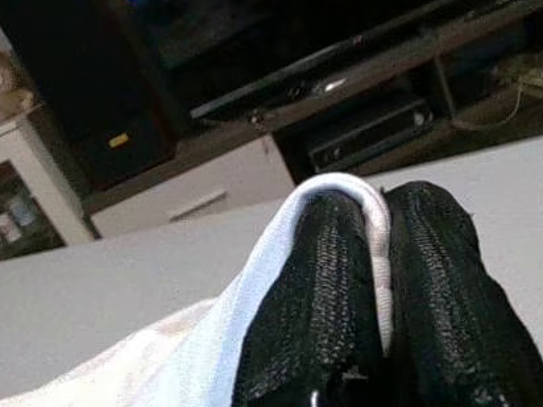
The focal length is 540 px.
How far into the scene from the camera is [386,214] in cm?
9.1

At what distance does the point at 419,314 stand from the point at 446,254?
1.1 centimetres

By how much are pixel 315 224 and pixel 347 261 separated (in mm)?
10

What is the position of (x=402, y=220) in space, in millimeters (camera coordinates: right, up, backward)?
(21, -3, -85)

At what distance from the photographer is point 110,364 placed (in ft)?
1.59

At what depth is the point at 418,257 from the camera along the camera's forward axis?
0.07 metres

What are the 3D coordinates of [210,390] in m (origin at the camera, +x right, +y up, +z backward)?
(-0.011, -0.036, -0.108)

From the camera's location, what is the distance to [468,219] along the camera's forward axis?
88 mm

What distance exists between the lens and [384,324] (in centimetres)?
7.3

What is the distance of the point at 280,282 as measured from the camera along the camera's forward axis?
0.07m

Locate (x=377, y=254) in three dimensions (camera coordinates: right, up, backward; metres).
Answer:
(0.017, -0.008, -0.083)

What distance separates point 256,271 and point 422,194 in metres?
0.04

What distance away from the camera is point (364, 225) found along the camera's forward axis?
0.09 m

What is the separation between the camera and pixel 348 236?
0.08m

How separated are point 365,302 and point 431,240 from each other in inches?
0.66

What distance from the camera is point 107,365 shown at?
1.602 feet
